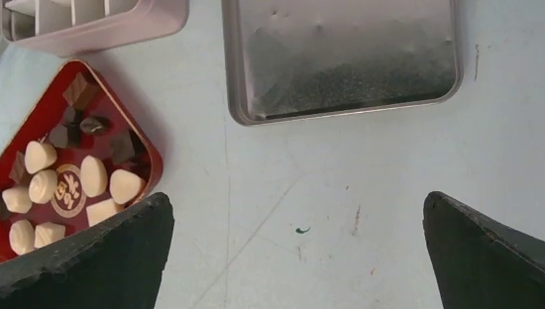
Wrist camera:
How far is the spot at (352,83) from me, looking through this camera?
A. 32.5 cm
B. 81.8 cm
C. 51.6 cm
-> A.
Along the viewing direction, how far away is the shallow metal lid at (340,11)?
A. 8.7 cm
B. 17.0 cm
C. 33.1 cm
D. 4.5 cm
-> C.
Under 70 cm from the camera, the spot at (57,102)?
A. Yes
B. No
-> A.
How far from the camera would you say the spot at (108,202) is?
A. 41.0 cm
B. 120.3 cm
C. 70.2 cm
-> A.
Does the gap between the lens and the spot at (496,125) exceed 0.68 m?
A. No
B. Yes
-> A.
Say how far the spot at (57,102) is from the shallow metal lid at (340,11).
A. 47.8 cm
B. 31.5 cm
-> B.
